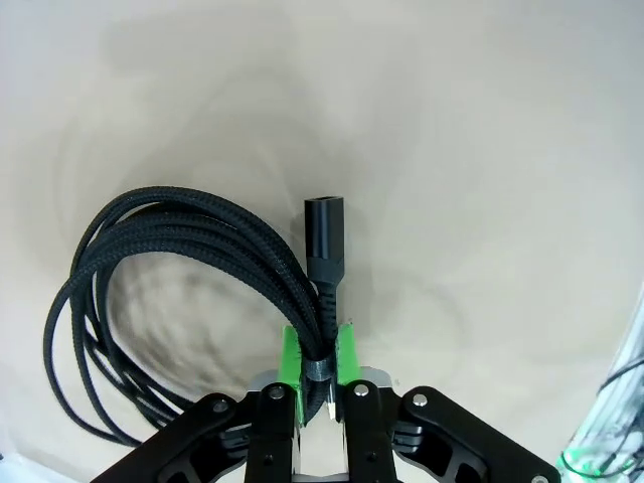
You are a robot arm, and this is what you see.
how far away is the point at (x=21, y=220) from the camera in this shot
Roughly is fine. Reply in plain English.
Looks like 16 cm.
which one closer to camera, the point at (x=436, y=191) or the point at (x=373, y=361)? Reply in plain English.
The point at (x=436, y=191).
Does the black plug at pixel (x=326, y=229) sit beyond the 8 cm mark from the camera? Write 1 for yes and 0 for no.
1
